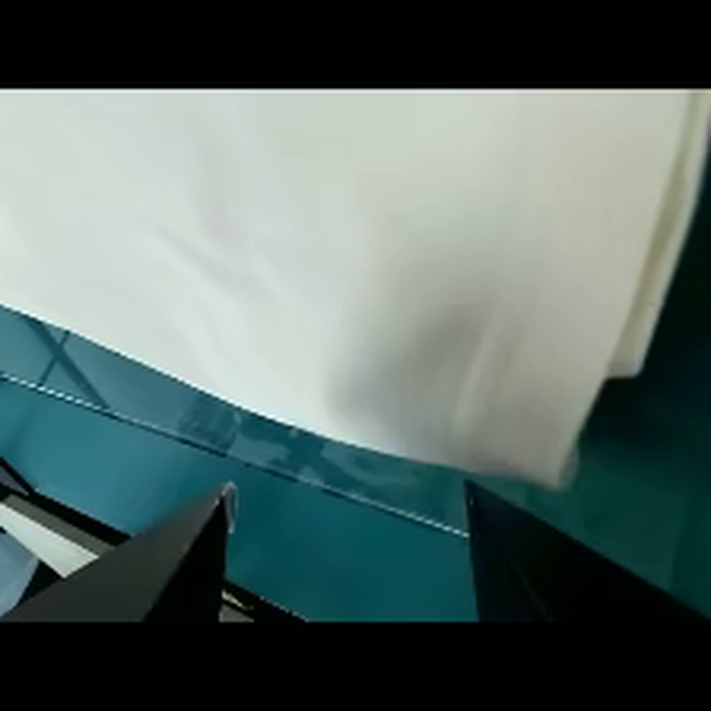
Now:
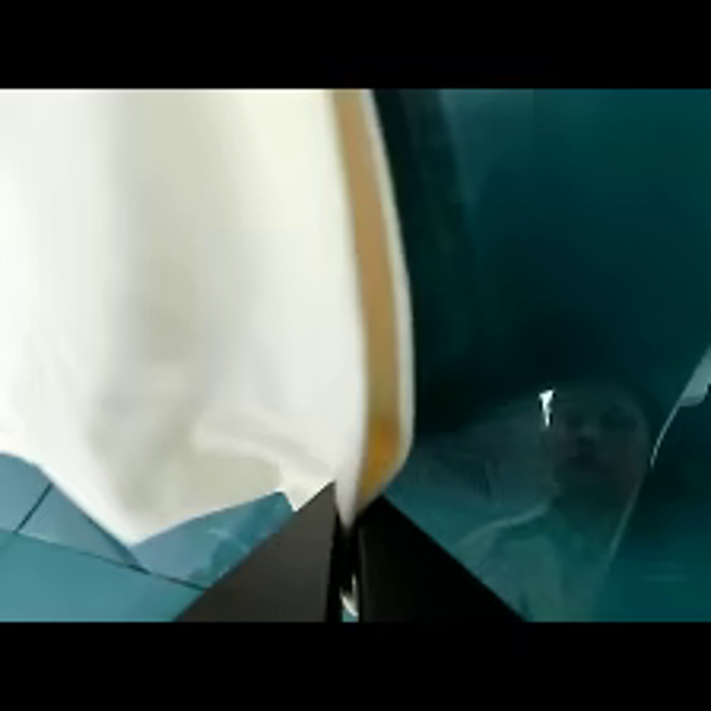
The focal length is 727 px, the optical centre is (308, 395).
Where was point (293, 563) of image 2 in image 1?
on the gripper
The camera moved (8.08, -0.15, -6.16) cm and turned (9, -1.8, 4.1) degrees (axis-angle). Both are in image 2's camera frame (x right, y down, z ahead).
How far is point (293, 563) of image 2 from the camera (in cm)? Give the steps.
Same point in image 1: it moves with the camera, so can't triangulate
Depth by eye: about 12.1 cm
